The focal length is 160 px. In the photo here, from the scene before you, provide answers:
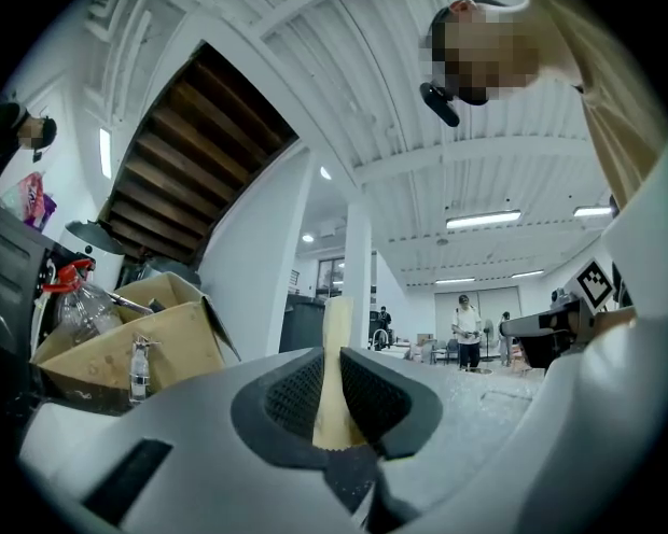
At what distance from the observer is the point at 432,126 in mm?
1206

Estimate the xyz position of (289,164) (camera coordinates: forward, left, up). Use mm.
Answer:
(1564, 486, 1120)

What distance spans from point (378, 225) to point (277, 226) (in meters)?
2.123

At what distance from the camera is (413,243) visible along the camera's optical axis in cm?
335.1

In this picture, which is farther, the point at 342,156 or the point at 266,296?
the point at 342,156

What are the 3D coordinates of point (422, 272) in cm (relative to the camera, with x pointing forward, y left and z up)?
(498.8, -293.2, -19.9)

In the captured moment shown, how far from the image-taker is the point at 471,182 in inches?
67.62

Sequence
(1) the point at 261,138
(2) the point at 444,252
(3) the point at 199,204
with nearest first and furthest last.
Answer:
1. (1) the point at 261,138
2. (3) the point at 199,204
3. (2) the point at 444,252

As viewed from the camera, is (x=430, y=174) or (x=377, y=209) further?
(x=377, y=209)

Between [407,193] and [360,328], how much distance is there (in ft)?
6.544

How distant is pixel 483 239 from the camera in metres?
2.823

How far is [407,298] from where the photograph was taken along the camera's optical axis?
20.059 ft

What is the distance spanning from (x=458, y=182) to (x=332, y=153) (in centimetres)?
177.6

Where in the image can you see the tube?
(337, 333)

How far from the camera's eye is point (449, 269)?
179.77 inches

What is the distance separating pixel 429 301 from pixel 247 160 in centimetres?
695.5

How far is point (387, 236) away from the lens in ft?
10.857

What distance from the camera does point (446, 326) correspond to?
17.648 feet
